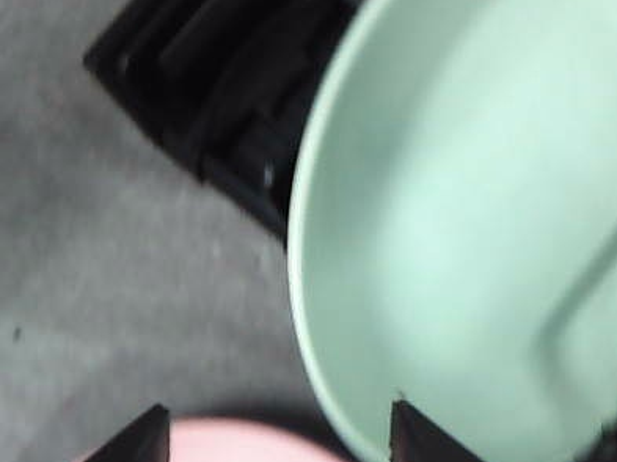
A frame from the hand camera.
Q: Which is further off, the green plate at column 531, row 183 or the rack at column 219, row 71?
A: rack
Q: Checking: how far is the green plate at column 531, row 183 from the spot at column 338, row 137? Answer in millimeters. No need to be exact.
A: 98
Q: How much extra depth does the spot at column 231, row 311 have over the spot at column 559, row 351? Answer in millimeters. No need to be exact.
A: 46
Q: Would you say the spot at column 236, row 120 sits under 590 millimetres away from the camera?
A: yes
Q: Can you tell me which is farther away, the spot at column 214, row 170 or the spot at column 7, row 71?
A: spot at column 7, row 71
